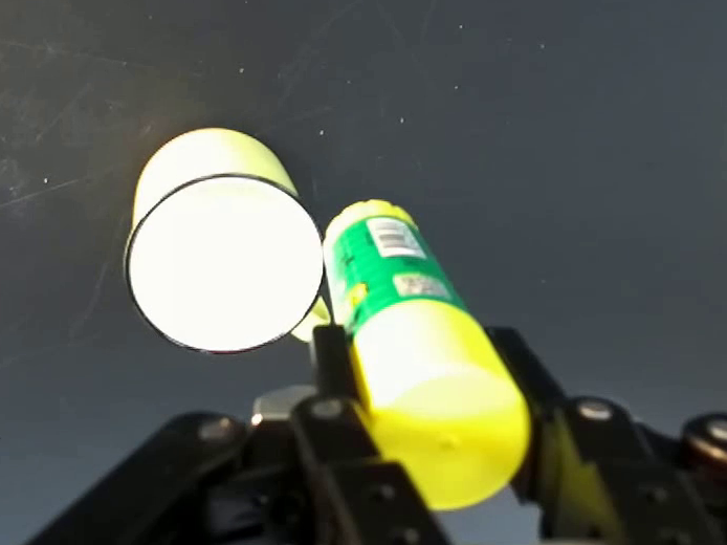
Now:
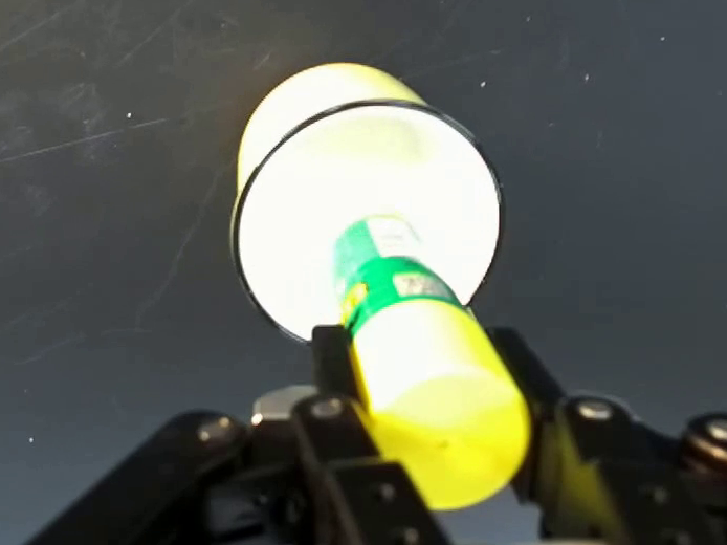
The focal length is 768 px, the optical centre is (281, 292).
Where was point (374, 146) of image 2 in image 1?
[220, 206]
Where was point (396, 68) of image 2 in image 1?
[251, 127]
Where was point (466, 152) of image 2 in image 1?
[288, 204]
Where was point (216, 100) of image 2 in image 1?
[113, 163]
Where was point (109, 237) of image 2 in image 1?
[41, 274]
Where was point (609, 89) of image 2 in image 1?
[420, 128]
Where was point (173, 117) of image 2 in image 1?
[81, 179]
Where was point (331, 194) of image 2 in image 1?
[193, 242]
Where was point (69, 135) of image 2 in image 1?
[0, 200]
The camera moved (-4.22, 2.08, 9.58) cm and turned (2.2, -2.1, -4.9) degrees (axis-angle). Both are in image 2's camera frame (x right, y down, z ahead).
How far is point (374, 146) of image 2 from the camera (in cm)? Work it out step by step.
Same point in image 1: (220, 206)
Lens distortion: small
Without the rotation = (220, 206) rotated by (-2.2, 2.1, 4.9) degrees = (255, 232)
Disparity in x = 255 − 374 = -119 px
Pixels from centre = 255 − 281 = -26 px
Depth = (focal length × move right − pixels from centre × move ahead) ÷ disparity = (768 × (-4.22) − (-26) × 9.58) ÷ (-119) = (-3240.96 − (-249.08)) ÷ (-119) = -2991.88 ÷ (-119) = 25.1 cm
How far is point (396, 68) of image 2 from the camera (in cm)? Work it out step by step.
Same point in image 1: (251, 127)
Lens distortion: small
Without the rotation = (251, 127) rotated by (-2.2, 2.1, 4.9) degrees = (292, 157)
Disparity in x = 292 − 396 = -104 px
Pixels from centre = 292 − 281 = 11 px
Depth = (focal length × move right − pixels from centre × move ahead) ÷ disparity = (768 × (-4.22) − 11 × 9.58) ÷ (-104) = (-3240.96 − 105.38) ÷ (-104) = -3346.34 ÷ (-104) = 32.2 cm
